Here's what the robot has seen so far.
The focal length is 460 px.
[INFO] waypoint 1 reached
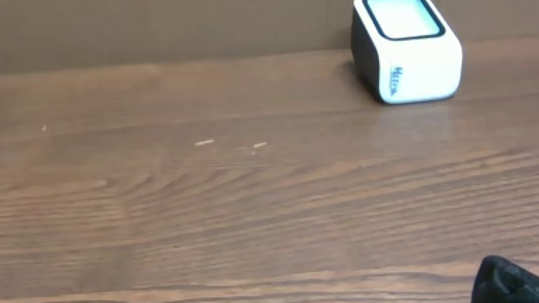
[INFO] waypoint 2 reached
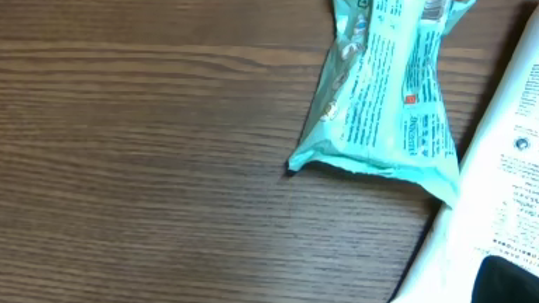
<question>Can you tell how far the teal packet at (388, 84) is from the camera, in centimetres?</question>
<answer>23.2</answer>
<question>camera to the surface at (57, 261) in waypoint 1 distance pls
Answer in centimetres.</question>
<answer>31.5</answer>
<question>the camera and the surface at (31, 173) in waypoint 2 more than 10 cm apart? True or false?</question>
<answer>True.</answer>
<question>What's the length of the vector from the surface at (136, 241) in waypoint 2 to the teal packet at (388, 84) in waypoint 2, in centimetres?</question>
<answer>15.1</answer>
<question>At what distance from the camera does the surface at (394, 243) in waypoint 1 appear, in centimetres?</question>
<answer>33.5</answer>
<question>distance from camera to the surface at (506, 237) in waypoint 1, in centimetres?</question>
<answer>34.0</answer>
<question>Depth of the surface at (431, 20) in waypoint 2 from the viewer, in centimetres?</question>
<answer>24.5</answer>
